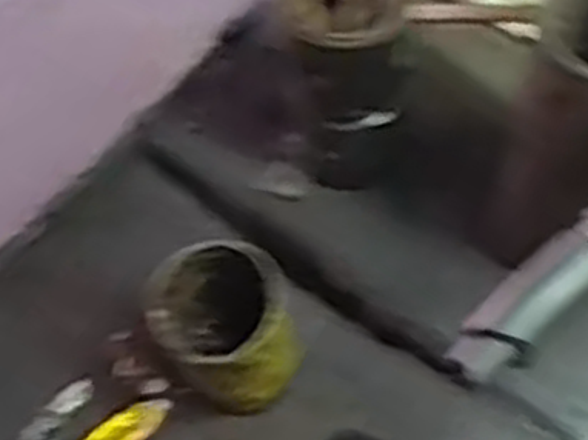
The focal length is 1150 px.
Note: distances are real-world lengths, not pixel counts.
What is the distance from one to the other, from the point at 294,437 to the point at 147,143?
25.0cm

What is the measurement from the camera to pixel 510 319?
51.8 cm

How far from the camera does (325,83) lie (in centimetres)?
76.0

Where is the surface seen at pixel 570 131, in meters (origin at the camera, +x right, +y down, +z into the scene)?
(0.151, -0.049, 0.624)

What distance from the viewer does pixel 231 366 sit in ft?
2.230

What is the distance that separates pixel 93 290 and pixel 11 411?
101 mm

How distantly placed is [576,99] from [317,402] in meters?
0.285

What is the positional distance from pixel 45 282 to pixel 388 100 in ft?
0.893

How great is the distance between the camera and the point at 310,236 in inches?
32.72

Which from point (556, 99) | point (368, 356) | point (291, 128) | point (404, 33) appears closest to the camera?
point (556, 99)

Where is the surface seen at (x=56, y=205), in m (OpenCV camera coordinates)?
(-0.170, -0.010, 0.849)

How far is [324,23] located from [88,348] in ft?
0.932

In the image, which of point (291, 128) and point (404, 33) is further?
point (291, 128)

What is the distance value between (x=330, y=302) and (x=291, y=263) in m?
0.040

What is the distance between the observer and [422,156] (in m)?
0.801

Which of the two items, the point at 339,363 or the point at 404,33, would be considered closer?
the point at 404,33

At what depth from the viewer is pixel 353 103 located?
0.769 metres

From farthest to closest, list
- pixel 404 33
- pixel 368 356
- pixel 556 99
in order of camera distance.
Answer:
pixel 368 356 → pixel 404 33 → pixel 556 99

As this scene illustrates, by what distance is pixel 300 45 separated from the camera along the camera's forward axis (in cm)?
74.2

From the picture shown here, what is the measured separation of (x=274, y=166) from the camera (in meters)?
0.849

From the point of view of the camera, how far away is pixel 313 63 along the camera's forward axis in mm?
752

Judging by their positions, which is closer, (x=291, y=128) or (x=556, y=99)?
(x=556, y=99)

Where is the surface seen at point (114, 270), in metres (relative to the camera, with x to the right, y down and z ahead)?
(-0.126, 0.035, 0.825)
